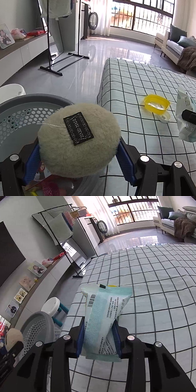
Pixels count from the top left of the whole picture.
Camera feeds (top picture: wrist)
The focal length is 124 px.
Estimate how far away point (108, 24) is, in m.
2.69
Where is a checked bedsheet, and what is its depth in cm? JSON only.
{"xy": [140, 80], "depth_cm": 39.9}
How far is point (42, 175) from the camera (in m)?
0.29
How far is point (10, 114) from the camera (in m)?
0.27
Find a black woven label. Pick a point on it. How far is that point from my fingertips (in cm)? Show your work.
Where the fingertips would meet: at (79, 134), depth ~ 13.1 cm
Black woven label: at (78, 128), depth ~ 9.1 cm
Ahead = object depth - fingertip depth = 9.1 - 13.1 = -4.0 cm
Right of the fingertips ~ -0.1 cm
Down from the fingertips ~ -1.5 cm
Distance = sqrt(ahead**2 + right**2 + down**2) = sqrt((-4.0)**2 + (-0.1)**2 + (-1.5)**2) = 4.3 cm
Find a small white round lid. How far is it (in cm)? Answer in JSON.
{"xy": [164, 117], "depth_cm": 25.9}
